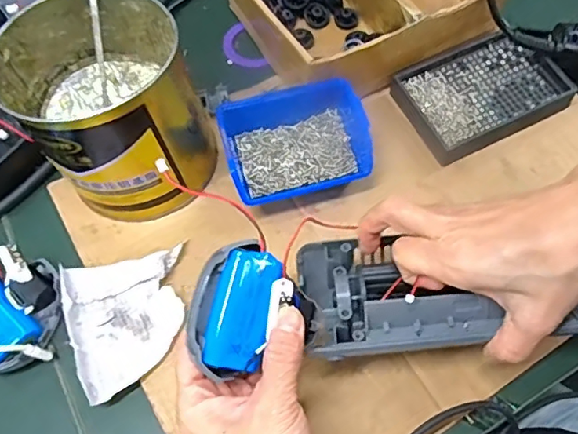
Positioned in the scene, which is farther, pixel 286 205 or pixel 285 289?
pixel 286 205

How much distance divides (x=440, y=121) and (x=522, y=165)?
8.0cm

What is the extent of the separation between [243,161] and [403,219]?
0.162 metres

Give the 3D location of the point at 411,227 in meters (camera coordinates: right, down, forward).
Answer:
(0.076, 0.006, 0.327)

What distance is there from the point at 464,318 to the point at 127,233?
26.4 centimetres

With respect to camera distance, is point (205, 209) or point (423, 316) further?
point (205, 209)

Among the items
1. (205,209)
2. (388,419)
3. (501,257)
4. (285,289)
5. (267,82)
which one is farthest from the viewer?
(267,82)

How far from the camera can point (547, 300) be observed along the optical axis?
0.280 meters

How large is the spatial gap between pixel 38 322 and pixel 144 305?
2.92 inches

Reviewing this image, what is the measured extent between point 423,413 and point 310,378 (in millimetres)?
81

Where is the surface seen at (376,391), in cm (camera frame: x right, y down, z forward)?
(6.1, 12.0, 36.9)

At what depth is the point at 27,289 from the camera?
1.310 feet

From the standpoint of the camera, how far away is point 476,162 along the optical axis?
1.455 ft

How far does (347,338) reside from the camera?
32.9 cm

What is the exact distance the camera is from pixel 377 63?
0.477 m

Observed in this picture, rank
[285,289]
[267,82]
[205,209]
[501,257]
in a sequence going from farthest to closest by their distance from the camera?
[267,82] → [205,209] → [285,289] → [501,257]

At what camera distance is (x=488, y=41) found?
0.481 meters

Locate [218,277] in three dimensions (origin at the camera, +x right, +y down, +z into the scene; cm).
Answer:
(-4.0, 3.5, 32.1)

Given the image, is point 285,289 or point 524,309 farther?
point 285,289

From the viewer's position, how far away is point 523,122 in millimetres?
447

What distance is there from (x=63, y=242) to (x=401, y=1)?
1.079ft

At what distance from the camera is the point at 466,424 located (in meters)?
0.357

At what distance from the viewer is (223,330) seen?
310 millimetres
